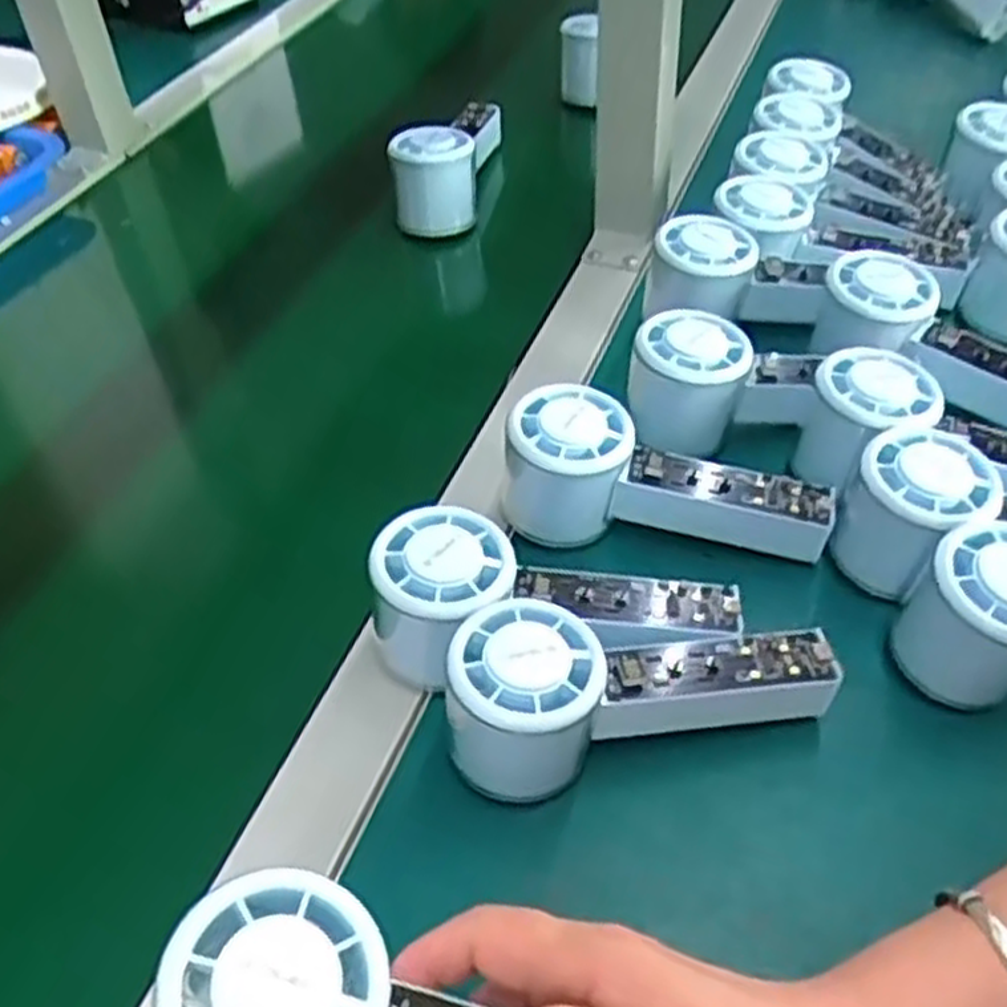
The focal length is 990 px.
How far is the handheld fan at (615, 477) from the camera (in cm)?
46.2
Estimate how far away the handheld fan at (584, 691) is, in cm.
39.0
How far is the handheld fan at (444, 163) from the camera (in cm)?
71.5
